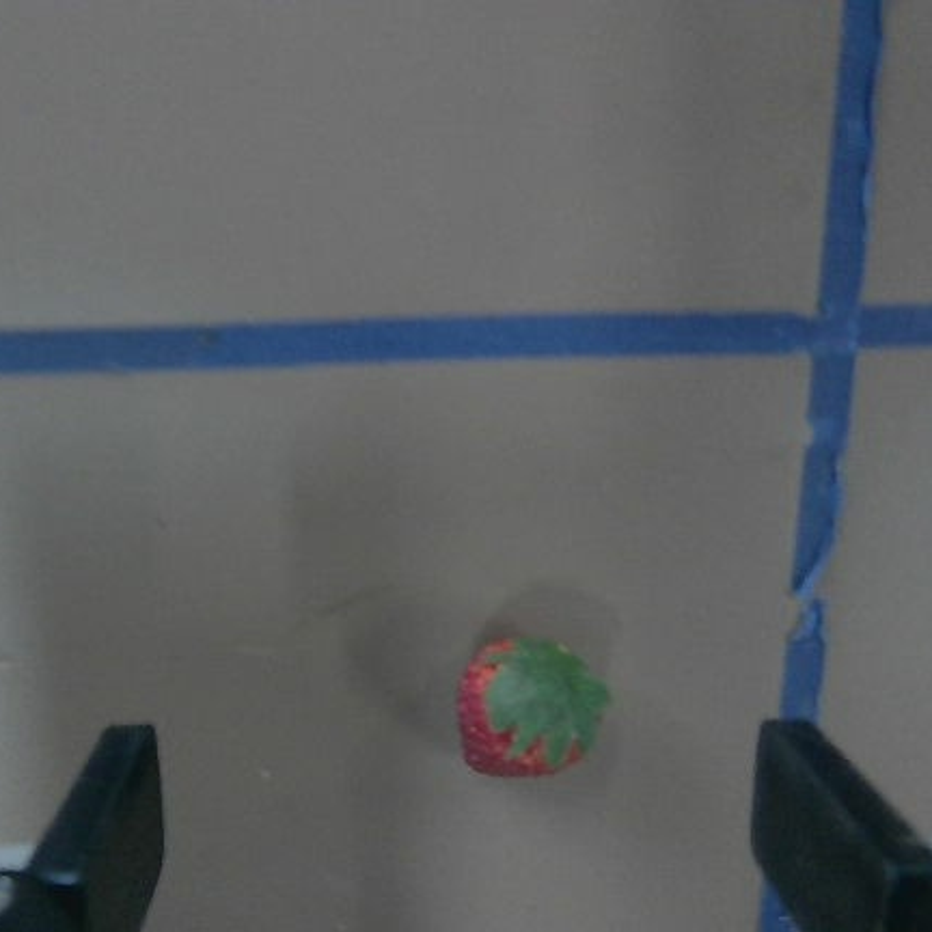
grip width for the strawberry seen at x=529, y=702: 3.1 cm
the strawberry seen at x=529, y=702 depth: 21.4 cm
